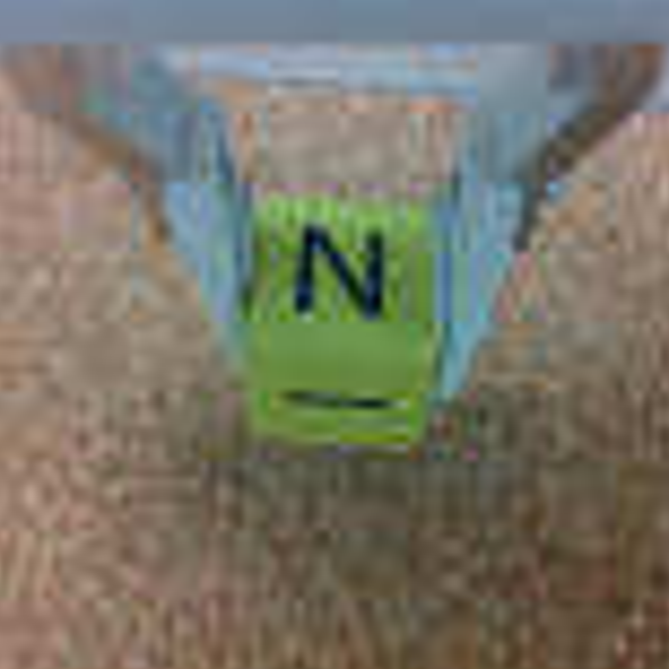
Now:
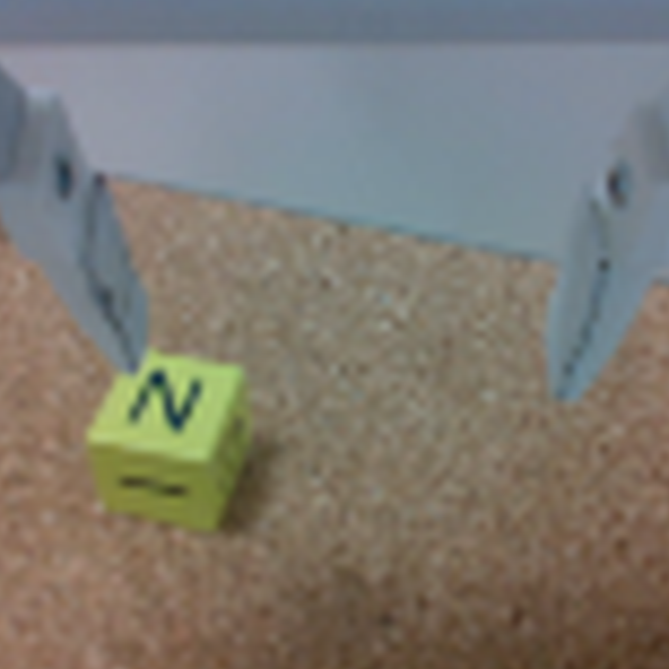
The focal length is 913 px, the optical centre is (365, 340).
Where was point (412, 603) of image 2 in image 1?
[647, 579]
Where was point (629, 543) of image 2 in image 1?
out of view
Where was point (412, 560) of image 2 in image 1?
[634, 522]
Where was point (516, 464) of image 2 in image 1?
out of view
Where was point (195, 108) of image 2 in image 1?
out of view
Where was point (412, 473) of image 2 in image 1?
[607, 409]
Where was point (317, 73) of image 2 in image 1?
out of view
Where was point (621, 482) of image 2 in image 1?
out of view
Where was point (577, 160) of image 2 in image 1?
out of view
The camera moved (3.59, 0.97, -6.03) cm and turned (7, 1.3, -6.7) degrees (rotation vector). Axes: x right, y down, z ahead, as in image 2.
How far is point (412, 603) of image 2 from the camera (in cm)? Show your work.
Match in image 1: (647, 579)
Lens distortion: small
Without the rotation = (647, 579) rotated by (-7, -1.3, 6.7) degrees = (599, 732)
Disparity in x = 599 - 412 = 187 px
Pixels from centre = 599 - 365 = 234 px
Depth = (focal length * move right - pixels from centre * move ahead) / disparity = (913 * 3.59 - 234 * (-6.03)) / 187 = (3277.67 - (-1411.02)) / 187 = 4688.69 / 187 = 25.1 cm
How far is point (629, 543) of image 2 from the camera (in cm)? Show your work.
Match in image 1: out of view, so can't triangulate
Depth ~ 26.9 cm
